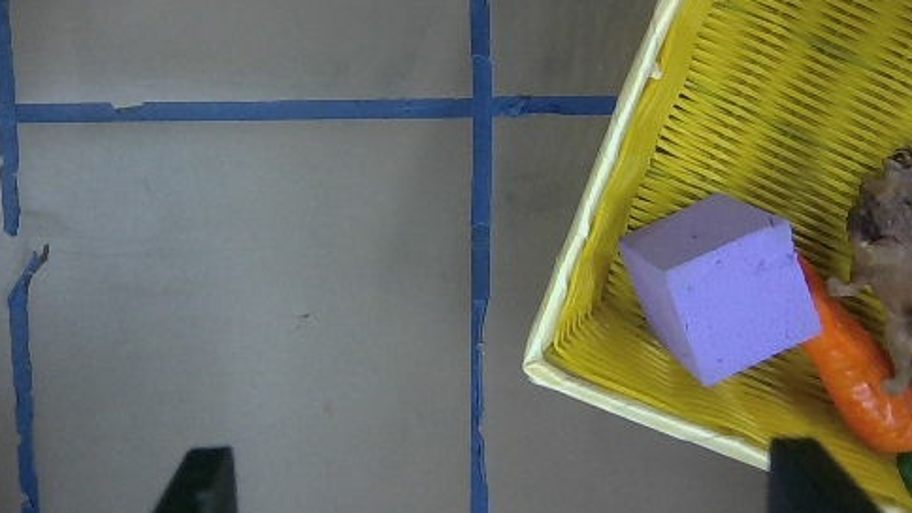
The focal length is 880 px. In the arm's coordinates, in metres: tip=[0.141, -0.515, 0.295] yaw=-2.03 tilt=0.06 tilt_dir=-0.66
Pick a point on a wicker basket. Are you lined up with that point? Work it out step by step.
Wicker basket: pixel (794, 61)
Spot straight below the gripper: (453, 231)
Gap right in the image ≈ 0.173 m
Gap up in the image ≈ 0.085 m
Image right, in the arm's axes = (cos(yaw), sin(yaw)) = (cos(-2.03), sin(-2.03)) = (-0.443, -0.896)
Image up, in the arm's axes = (-sin(yaw), cos(yaw)) = (0.896, -0.443)
Move = gap right * image right + gap up * image up = 0.173 * (-0.443, -0.896) + 0.085 * (0.896, -0.443) = (0.000, -0.193) m
New position = tip + move = (0.141, -0.515) + (0.000, -0.193) = (0.141, -0.708) m
Distance to move = sqrt(0.000^2 + (-0.193)^2) = 0.193 m
Lined up (within 0.02 m)? 0.193 >= 0.02, so no
